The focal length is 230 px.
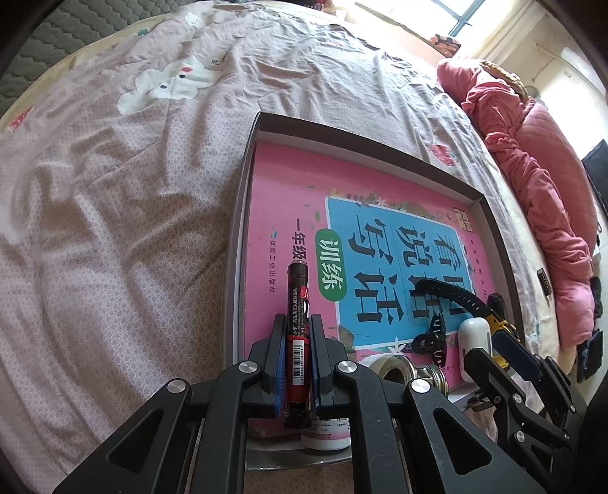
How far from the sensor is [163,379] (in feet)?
0.325

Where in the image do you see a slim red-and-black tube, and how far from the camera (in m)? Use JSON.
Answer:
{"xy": [298, 289], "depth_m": 0.115}

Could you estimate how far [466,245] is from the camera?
226 mm

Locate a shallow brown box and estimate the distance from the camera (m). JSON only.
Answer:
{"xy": [380, 146], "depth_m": 0.192}

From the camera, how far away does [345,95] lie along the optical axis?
0.279 meters

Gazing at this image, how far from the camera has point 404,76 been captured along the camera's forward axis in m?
0.450

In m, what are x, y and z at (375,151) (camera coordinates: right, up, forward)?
(0.072, 0.103, 0.198)

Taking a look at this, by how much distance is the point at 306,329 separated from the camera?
0.104 meters

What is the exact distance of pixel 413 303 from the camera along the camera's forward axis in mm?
166

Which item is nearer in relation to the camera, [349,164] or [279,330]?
[279,330]

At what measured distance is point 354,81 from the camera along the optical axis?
31.2 cm

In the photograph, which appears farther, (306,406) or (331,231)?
(331,231)

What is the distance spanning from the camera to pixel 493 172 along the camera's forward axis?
0.451 m

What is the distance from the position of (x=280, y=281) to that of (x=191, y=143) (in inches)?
5.19

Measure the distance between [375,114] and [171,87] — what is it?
27.5cm

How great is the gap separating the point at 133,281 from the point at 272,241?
0.304 feet

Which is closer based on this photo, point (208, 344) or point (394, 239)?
point (208, 344)

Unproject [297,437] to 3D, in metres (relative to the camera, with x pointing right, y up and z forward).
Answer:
(-0.001, -0.094, 0.099)

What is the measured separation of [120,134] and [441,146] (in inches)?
18.14
